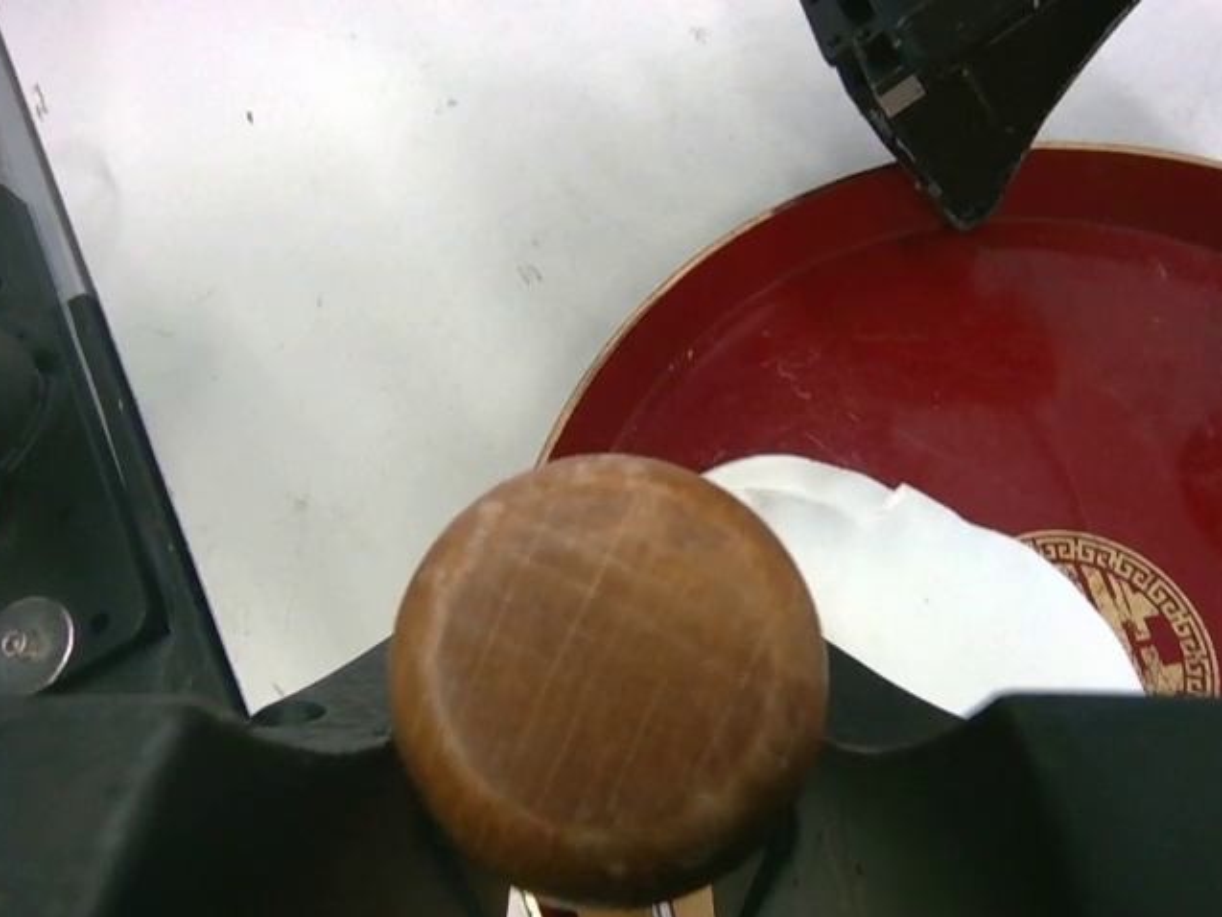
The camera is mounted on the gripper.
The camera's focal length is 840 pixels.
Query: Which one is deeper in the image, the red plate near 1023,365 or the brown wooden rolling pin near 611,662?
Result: The red plate.
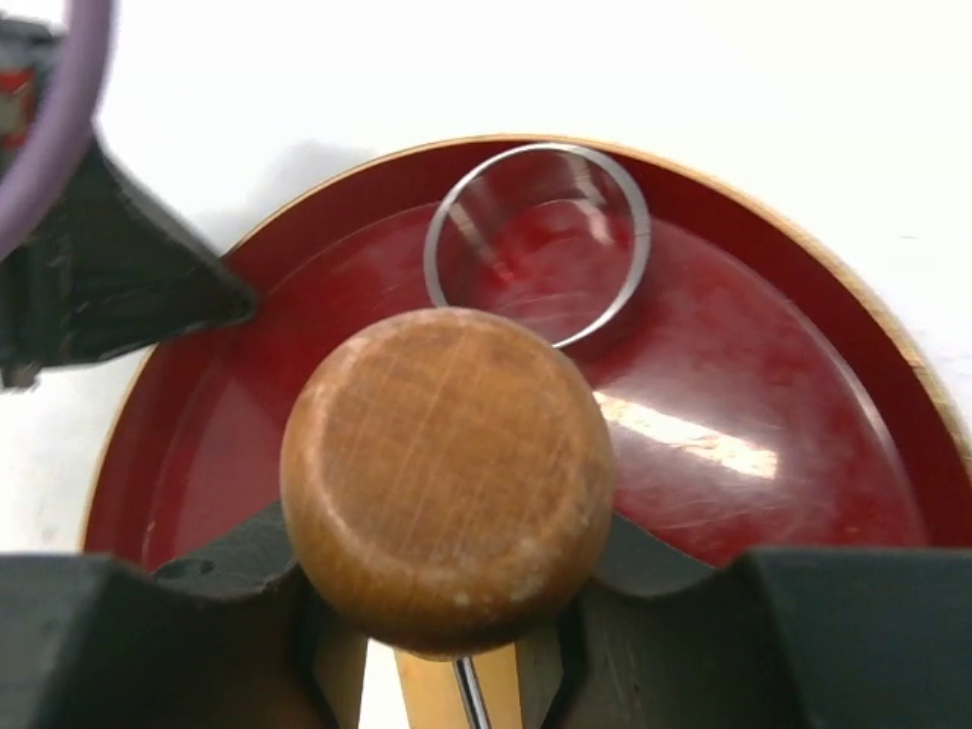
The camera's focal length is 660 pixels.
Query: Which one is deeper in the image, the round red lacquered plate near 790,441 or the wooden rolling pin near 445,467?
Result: The round red lacquered plate.
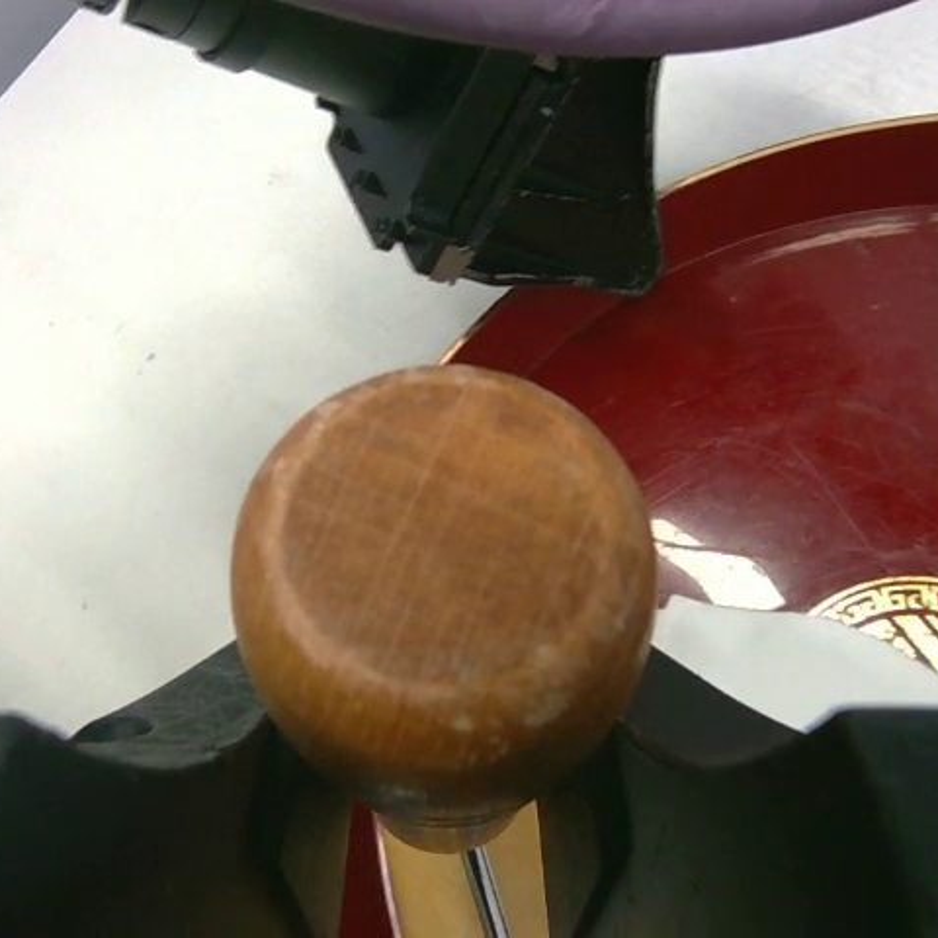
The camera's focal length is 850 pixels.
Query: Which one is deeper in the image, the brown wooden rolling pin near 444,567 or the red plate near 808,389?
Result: The red plate.
